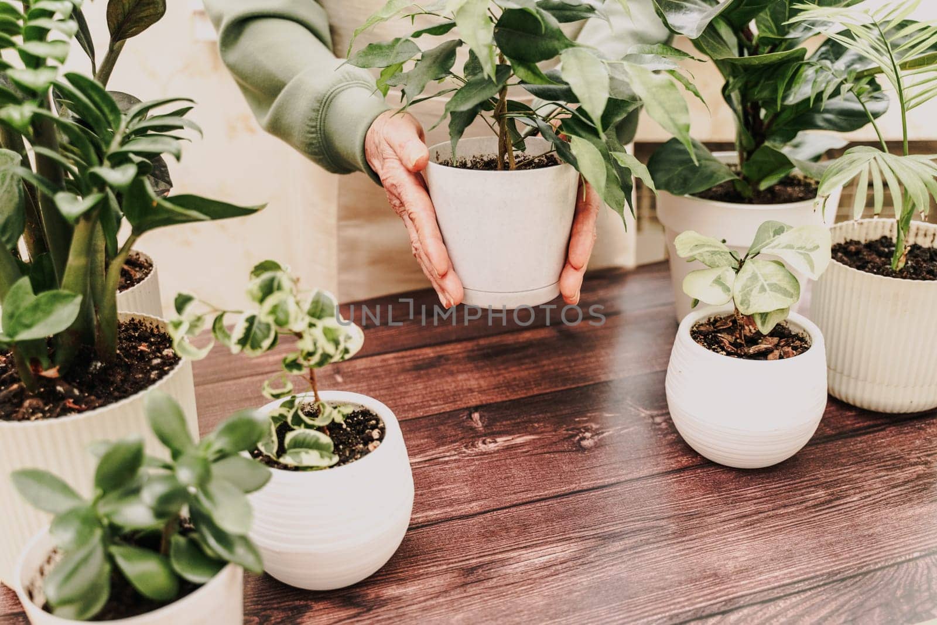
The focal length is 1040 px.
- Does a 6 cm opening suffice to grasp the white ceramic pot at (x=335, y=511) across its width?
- No.
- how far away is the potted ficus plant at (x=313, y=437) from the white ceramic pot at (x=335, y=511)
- Approx. 5.2 cm.
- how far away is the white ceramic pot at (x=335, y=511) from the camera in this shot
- Approx. 70.4 cm.
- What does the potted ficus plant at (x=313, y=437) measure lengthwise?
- Approx. 22.4 cm.
